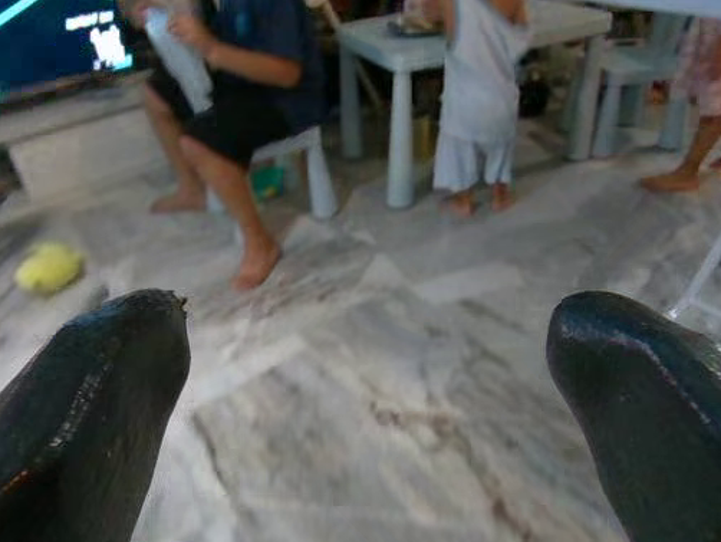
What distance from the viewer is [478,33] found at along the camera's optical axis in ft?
4.80

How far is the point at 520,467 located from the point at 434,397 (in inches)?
8.42

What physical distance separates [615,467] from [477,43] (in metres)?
1.52

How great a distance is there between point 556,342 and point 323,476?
98.7 cm

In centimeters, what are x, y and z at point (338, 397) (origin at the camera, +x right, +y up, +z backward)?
(-4.6, -25.4, -117.3)

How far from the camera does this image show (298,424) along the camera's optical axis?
3.676ft

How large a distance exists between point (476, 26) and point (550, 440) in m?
0.98

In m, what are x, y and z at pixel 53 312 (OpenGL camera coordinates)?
(-0.783, -0.107, -1.463)

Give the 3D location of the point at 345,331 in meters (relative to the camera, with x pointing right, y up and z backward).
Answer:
(-0.036, -0.138, -1.343)

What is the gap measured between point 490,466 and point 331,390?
34.6 centimetres

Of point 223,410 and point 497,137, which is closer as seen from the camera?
point 223,410

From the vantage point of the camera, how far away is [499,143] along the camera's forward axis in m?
1.62

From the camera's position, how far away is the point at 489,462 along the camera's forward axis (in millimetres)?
1031

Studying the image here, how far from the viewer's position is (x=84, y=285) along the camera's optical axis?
5.100 feet

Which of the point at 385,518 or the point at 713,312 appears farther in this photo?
the point at 713,312

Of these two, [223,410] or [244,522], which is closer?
[244,522]

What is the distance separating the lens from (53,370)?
0.07m

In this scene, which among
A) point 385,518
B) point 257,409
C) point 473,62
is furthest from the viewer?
point 473,62

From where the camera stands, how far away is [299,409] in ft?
3.78

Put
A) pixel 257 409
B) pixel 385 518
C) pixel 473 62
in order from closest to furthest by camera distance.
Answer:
pixel 385 518
pixel 257 409
pixel 473 62

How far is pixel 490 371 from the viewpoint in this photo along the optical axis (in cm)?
121.6

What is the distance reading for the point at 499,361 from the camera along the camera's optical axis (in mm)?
1239

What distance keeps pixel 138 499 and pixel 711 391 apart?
2.98 inches
